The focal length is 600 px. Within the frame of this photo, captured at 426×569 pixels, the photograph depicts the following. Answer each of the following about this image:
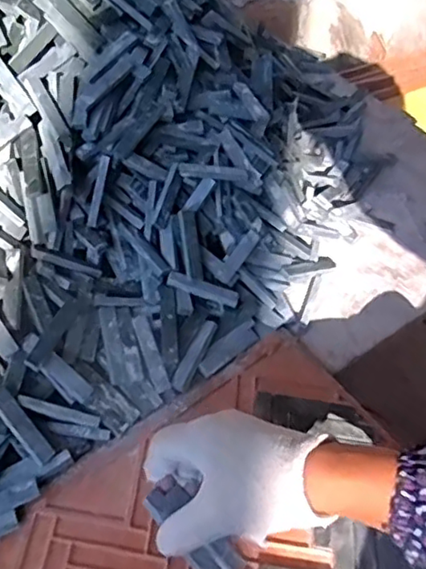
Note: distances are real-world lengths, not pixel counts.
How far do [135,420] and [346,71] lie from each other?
815 mm

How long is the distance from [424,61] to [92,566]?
102.6 centimetres

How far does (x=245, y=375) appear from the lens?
19.88 inches

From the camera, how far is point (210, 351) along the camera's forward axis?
0.512 m

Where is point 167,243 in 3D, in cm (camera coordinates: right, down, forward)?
(-4.0, -3.7, 52.2)

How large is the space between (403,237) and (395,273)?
48 millimetres

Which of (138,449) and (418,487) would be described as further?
(138,449)

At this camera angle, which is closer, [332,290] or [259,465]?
[259,465]

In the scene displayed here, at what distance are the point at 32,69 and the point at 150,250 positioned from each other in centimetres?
18.5

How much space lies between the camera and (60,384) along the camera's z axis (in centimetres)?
45.5

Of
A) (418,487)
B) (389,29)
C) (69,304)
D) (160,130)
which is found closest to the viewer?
(418,487)

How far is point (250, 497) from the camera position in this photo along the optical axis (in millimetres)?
355

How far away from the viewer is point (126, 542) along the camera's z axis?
42.5 centimetres

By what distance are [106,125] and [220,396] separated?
9.66 inches

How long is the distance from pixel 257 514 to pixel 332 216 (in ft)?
1.075

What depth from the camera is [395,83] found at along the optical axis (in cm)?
103.0

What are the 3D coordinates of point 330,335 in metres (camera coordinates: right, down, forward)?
(0.102, 0.043, 0.539)

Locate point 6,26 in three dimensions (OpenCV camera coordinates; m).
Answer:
(-0.180, -0.225, 0.486)

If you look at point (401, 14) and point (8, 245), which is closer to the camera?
point (8, 245)

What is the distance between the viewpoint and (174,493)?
41.3 centimetres

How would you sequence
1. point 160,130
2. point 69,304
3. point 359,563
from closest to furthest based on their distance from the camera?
1. point 359,563
2. point 69,304
3. point 160,130

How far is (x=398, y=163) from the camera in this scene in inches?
26.78

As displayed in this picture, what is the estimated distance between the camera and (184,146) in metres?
0.535
